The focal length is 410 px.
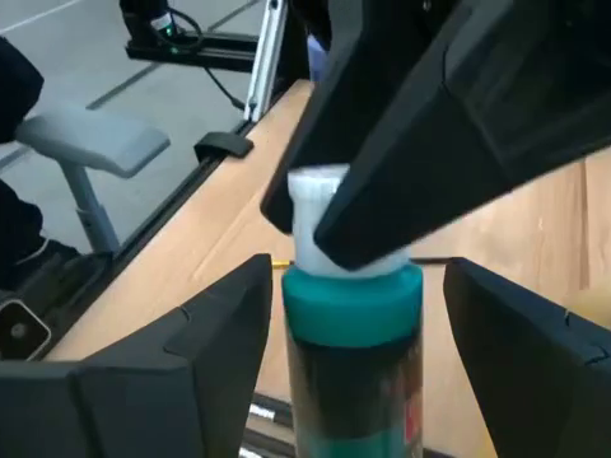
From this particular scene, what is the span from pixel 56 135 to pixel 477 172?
68.0cm

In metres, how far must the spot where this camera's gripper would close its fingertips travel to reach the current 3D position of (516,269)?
0.23

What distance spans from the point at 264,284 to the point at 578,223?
321 millimetres

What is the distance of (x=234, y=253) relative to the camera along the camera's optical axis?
334mm

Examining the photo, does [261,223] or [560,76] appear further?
[261,223]

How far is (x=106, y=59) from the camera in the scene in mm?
2756

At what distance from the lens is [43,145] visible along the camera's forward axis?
62.3 centimetres

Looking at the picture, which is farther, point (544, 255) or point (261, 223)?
point (261, 223)

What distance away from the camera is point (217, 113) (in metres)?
2.10

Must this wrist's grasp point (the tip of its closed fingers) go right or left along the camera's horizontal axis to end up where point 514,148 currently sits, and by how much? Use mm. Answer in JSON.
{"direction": "right", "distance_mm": 23}

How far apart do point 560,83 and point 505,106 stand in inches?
0.49

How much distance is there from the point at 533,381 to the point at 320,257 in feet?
0.15

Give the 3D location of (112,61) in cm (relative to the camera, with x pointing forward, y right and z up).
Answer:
(271.4, -123.6, 107.8)

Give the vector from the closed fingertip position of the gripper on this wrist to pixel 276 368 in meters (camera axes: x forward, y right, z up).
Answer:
(0.153, -0.034, -0.069)

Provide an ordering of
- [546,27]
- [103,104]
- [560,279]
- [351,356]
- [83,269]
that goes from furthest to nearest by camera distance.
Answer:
[103,104], [83,269], [560,279], [351,356], [546,27]

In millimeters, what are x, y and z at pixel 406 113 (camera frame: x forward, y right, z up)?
(73, 18, 21)

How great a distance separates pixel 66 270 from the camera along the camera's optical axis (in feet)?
1.00

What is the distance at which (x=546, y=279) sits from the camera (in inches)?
11.21

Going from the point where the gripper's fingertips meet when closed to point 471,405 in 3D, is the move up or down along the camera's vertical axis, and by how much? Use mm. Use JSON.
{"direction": "down", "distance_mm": 82}

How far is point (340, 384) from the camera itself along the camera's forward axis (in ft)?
0.30

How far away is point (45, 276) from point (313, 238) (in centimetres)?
27.1

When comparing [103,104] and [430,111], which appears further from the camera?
[103,104]

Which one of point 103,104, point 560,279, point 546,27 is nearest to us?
point 546,27

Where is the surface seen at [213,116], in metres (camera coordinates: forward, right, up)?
(2.083, -0.456, 0.561)

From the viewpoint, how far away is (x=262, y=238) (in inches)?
13.47

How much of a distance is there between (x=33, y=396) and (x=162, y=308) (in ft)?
0.93

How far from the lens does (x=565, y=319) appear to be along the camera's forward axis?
0.227 ft
